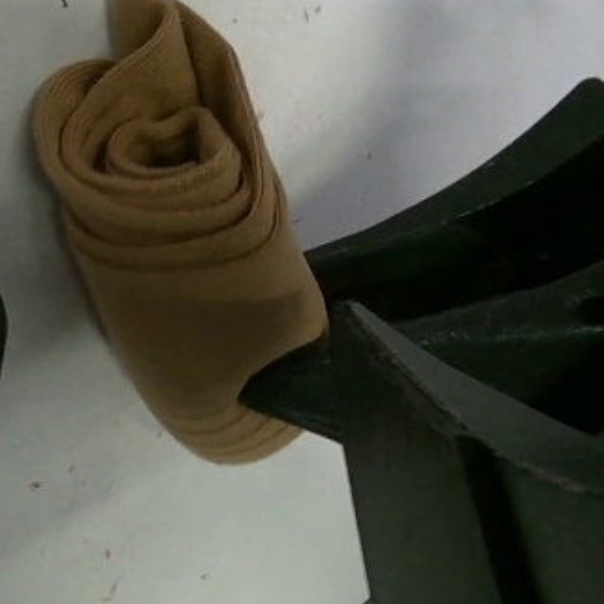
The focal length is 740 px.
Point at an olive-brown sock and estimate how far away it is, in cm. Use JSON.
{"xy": [170, 224], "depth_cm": 14.7}
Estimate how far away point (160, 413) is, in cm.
18.2
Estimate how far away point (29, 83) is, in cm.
15.6
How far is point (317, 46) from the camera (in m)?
0.233
